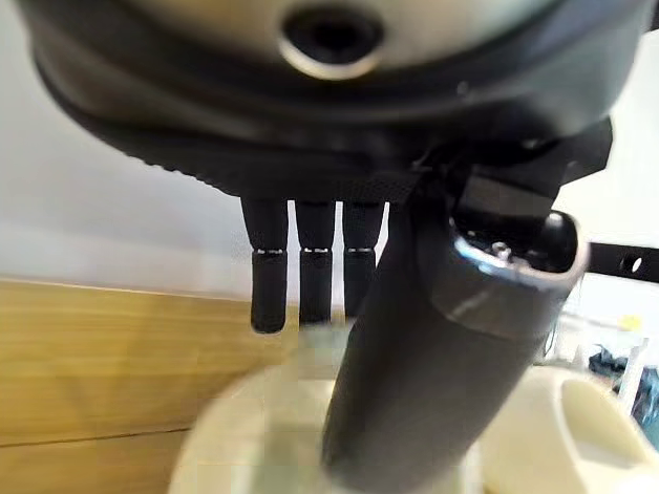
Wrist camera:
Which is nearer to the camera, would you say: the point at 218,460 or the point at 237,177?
point at 237,177
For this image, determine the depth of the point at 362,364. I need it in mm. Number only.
76
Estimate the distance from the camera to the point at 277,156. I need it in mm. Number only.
65
